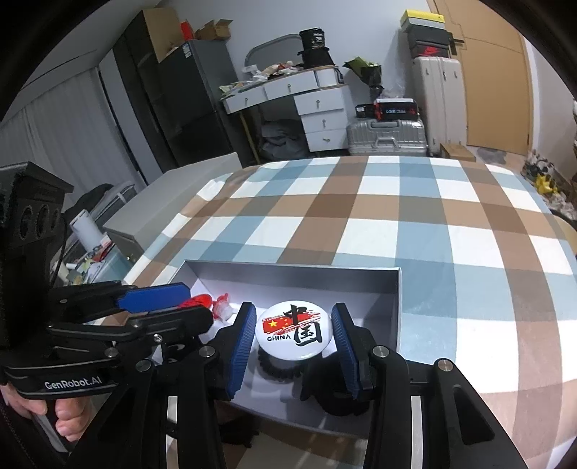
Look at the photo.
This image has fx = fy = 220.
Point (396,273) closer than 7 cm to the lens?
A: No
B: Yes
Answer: A
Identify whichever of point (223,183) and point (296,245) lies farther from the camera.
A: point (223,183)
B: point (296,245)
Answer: A
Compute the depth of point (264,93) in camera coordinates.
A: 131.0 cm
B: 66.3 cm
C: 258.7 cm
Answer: A
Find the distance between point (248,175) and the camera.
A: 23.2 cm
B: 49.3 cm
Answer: B
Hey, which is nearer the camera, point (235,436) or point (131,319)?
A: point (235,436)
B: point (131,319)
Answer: B
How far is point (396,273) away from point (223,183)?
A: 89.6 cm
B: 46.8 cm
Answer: B
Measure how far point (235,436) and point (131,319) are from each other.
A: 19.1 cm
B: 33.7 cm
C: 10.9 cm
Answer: C
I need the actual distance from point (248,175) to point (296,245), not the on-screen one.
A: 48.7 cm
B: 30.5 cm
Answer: B
